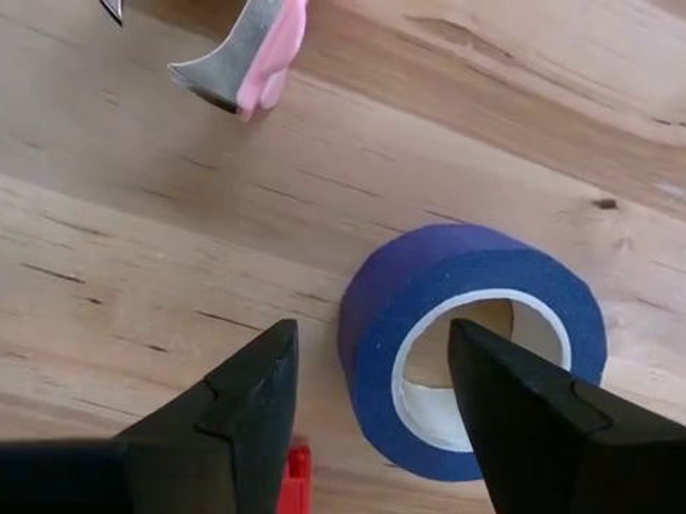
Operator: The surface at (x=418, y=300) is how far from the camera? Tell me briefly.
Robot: Somewhere near 9.5 cm.
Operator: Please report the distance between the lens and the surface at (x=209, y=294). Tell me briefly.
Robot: 11.7 cm or so.
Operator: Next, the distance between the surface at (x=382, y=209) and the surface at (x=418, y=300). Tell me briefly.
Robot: I'd say 2.9 cm.
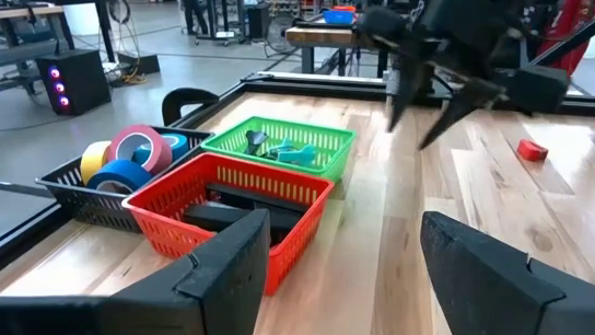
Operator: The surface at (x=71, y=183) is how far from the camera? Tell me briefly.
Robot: Somewhere near 39.0 cm.
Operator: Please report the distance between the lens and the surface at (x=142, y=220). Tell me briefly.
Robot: 29.8 cm or so.
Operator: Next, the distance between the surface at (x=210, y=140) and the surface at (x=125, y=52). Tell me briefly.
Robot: I'd say 330.6 cm.
